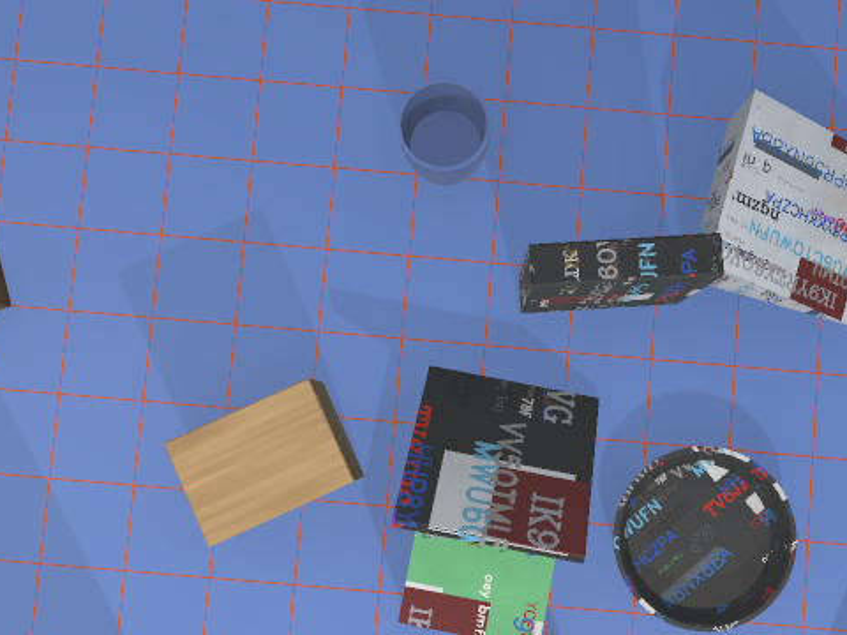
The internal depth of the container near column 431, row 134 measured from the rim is 3.2cm.
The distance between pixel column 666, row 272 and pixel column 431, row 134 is 12.7cm.
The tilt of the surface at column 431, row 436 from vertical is 47 deg.
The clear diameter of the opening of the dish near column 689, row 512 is 6.2cm.
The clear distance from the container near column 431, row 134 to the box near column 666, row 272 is 4.0cm.
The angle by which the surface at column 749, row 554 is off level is 0 deg.
